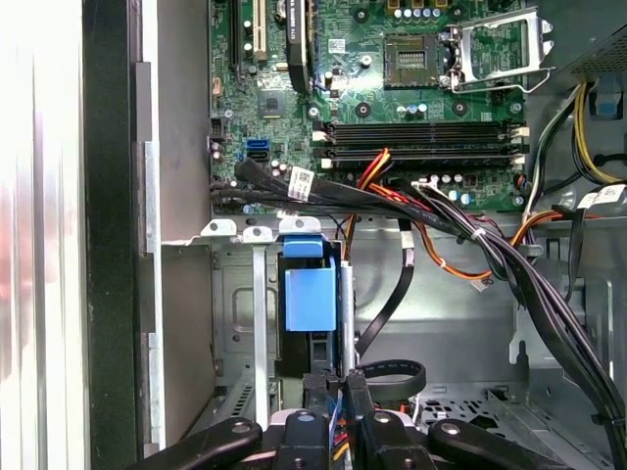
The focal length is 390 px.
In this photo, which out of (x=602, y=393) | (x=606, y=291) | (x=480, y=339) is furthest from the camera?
(x=480, y=339)

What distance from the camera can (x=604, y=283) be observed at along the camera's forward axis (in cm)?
21.8

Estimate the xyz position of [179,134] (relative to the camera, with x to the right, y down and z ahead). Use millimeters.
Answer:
(-83, -66, 244)

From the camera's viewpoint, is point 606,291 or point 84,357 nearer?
point 606,291

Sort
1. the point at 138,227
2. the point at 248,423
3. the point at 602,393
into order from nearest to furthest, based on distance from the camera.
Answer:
1. the point at 248,423
2. the point at 138,227
3. the point at 602,393

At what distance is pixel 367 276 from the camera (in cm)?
31.9

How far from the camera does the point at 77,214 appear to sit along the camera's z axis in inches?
12.89

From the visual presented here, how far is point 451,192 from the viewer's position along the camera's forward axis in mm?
294

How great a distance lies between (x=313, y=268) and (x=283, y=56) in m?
0.208

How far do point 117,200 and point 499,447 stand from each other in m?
0.148

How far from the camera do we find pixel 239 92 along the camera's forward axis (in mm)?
305

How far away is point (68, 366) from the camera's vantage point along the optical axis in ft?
1.079

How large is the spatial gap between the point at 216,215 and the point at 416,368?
19.0 cm

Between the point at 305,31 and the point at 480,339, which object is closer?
the point at 305,31

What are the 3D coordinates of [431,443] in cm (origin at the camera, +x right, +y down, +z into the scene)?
(3.1, 5.3, 10.1)

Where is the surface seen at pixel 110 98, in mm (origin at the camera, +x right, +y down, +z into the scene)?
(-78, -54, 149)

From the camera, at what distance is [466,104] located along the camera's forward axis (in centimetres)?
30.0

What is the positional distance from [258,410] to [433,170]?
214 mm

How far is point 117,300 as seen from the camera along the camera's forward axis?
0.149 meters

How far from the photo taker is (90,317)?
0.149 metres

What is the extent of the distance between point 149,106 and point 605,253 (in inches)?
9.69

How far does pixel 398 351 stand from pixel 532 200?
156 mm

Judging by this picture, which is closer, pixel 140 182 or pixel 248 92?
pixel 140 182
